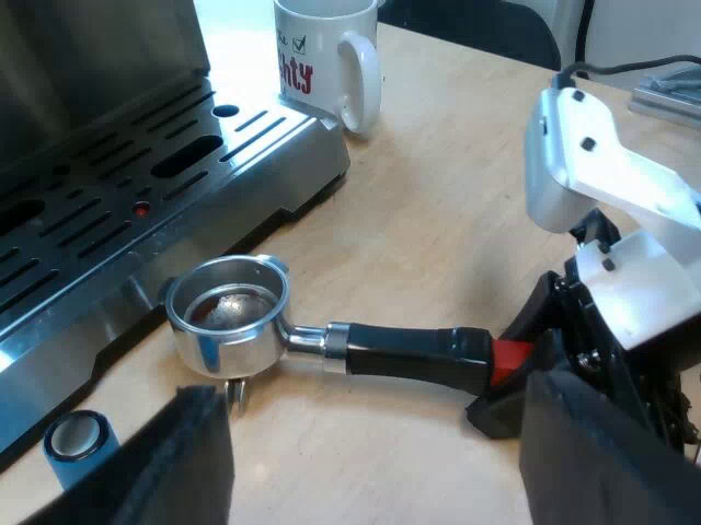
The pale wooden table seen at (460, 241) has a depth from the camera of 45.5cm.
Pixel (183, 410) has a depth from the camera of 10.2cm.
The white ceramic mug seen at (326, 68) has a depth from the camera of 51.8cm.
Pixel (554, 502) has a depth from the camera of 10.5cm.
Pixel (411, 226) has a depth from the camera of 46.6cm.
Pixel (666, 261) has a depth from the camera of 25.8cm.
